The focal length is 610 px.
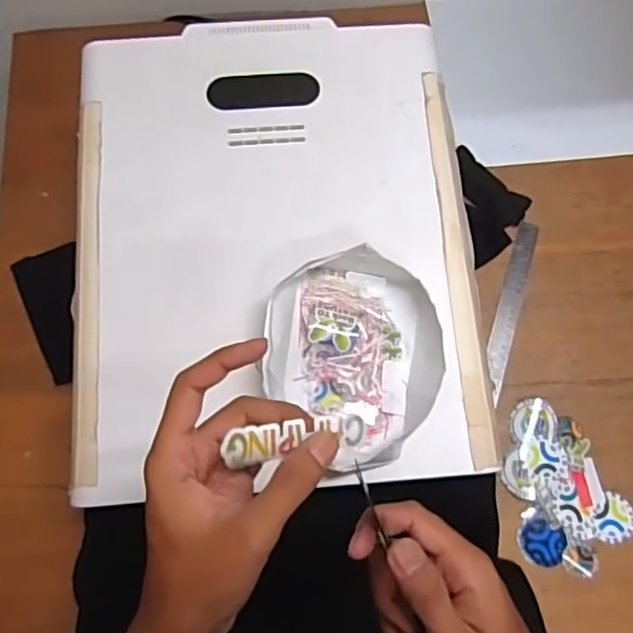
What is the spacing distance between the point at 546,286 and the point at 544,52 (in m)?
0.440

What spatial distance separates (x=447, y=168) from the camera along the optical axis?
0.650 meters

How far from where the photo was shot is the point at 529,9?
972 mm

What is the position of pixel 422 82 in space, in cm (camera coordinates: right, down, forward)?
(11.8, -26.0, 67.3)

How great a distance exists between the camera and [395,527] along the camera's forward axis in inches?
13.67

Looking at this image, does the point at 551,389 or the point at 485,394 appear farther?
the point at 551,389

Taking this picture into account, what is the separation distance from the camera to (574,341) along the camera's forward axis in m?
0.780

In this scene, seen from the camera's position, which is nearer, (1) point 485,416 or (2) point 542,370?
(1) point 485,416

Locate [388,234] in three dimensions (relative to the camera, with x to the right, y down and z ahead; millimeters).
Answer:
(74, -84, 626)

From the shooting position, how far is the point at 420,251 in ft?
2.041

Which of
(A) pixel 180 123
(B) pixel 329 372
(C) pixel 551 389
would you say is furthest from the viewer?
(C) pixel 551 389

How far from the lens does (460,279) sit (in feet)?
2.027

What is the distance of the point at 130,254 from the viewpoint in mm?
623

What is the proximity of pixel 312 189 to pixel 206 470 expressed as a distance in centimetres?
38.4

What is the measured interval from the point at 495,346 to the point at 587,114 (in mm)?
473

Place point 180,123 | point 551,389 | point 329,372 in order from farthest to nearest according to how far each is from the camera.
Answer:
point 551,389 > point 180,123 > point 329,372

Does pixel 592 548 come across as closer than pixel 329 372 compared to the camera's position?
No

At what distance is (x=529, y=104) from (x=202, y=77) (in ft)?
1.977

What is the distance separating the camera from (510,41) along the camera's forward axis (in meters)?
0.995

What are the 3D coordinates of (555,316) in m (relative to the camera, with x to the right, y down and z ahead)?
(0.309, 0.000, 0.786)

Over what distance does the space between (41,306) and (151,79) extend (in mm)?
319

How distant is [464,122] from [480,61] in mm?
99

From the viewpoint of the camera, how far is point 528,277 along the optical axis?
794 mm
